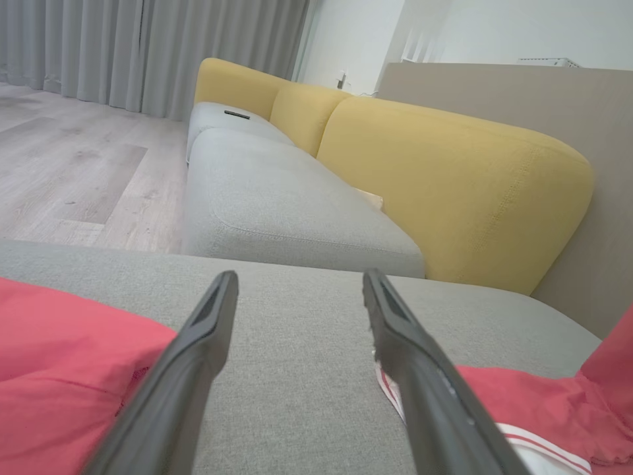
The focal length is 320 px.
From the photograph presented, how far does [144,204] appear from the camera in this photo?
1.33 meters

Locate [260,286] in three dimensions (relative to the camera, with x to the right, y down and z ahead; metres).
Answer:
(-0.067, 0.059, 0.380)

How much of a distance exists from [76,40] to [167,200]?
2.58 meters

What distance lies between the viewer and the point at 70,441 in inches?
4.92

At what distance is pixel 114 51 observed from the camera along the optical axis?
290.5cm

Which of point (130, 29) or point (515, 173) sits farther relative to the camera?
point (130, 29)

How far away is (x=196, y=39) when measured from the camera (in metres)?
3.11

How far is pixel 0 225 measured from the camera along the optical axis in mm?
903

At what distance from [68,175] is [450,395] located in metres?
1.76

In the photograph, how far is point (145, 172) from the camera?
1.68 meters

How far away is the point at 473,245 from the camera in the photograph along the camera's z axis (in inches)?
30.80

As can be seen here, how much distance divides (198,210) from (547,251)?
0.86 m

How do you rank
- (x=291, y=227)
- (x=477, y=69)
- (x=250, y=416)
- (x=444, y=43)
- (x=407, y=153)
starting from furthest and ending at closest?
(x=444, y=43), (x=477, y=69), (x=407, y=153), (x=291, y=227), (x=250, y=416)

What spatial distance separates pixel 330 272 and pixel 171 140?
248.5 centimetres

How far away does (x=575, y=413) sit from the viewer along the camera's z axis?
1.001ft

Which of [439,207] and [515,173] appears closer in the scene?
[515,173]

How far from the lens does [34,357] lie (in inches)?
5.68

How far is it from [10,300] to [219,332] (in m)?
0.23

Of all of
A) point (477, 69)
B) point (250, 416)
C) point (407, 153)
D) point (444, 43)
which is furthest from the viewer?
point (444, 43)

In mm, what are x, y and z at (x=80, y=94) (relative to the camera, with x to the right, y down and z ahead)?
(-2244, -1368, 2939)

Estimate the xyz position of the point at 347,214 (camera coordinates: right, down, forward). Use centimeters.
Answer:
(7.5, -5.6, 80.8)

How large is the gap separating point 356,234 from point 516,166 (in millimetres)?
377
